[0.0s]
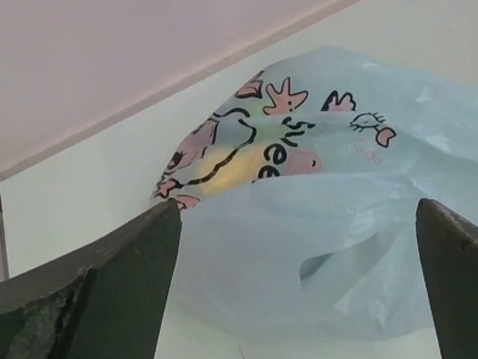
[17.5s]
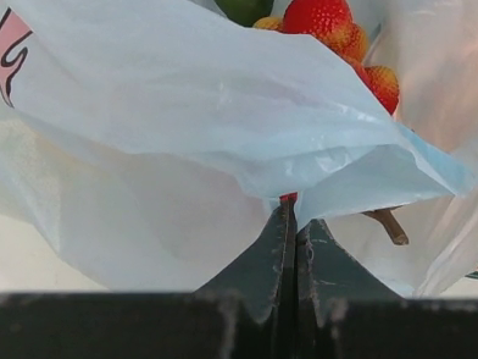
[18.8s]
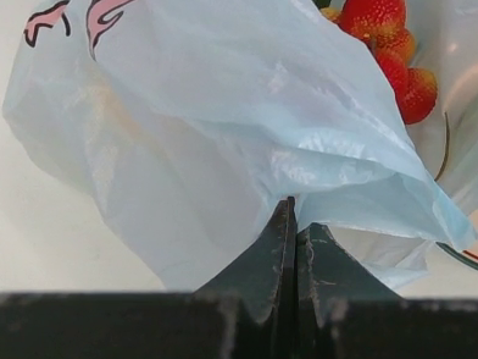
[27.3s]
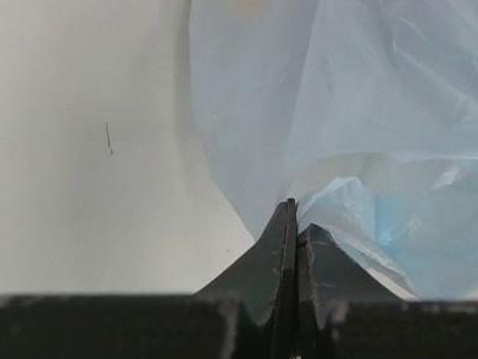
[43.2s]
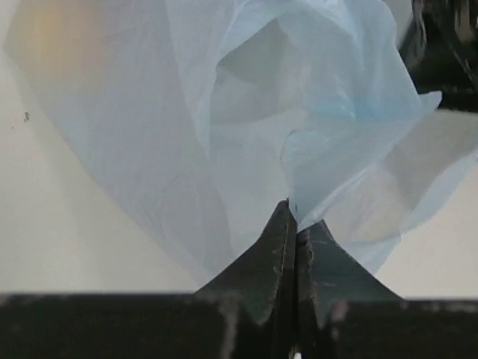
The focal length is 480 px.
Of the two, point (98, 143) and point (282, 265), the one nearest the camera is point (282, 265).
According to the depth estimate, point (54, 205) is 15.6 inches from the camera.
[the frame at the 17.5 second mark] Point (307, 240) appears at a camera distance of 4.3 inches.
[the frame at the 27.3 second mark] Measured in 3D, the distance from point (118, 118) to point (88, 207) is 2.8 inches.
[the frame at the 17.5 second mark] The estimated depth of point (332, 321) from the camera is 1.5 inches.
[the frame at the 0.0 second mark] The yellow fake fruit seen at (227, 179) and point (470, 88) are 10.7 inches apart.
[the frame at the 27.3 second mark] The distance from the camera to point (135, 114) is 14.8 inches.
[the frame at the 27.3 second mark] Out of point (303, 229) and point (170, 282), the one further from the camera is point (170, 282).
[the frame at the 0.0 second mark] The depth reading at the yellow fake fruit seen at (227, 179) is 20.7 inches.
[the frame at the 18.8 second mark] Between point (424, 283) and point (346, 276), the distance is 10.7 inches.
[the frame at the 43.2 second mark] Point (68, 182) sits 15.6 inches from the camera.
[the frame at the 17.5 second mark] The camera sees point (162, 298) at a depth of 1.4 inches.
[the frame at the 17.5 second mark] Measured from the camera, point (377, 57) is 11.9 inches away.
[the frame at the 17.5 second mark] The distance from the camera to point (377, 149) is 5.3 inches.
